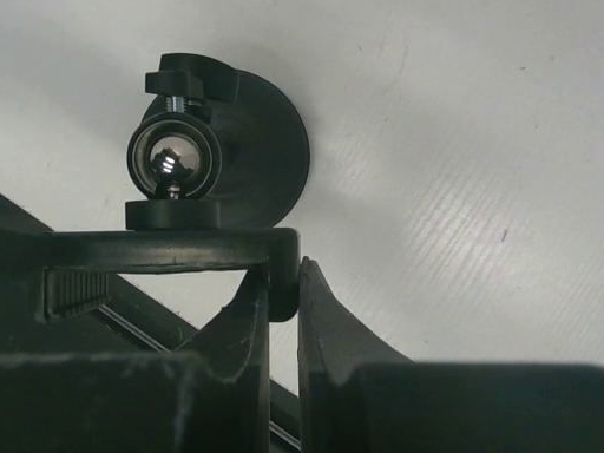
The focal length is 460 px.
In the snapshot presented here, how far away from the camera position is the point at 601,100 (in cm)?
27.0

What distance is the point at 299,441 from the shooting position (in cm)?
33.1

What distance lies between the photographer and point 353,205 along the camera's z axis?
0.304 meters

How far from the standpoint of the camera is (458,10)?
0.280 meters

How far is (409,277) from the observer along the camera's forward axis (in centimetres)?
30.2

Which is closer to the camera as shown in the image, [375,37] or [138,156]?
[138,156]

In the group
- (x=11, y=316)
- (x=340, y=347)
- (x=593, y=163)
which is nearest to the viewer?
(x=340, y=347)

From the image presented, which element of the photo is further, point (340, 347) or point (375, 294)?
point (375, 294)

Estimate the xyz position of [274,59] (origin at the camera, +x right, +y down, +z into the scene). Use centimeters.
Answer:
(-1.9, -11.2, 30.4)

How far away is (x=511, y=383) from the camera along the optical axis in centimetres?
3.3

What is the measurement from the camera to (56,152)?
343mm

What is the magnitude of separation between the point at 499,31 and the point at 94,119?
282 mm

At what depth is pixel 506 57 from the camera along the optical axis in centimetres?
27.7

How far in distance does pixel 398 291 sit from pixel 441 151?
0.094 meters

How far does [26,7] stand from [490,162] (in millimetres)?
353

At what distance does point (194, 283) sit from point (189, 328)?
0.115ft

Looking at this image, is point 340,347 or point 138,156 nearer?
point 340,347

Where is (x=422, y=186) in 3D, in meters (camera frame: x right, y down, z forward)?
(0.077, -0.025, 0.294)

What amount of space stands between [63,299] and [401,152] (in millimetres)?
222

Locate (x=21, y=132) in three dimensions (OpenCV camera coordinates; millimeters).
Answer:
(-218, -73, 348)

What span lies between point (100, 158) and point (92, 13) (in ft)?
0.347

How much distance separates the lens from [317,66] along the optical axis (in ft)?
0.982

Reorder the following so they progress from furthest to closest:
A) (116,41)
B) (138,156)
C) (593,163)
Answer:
1. (116,41)
2. (593,163)
3. (138,156)
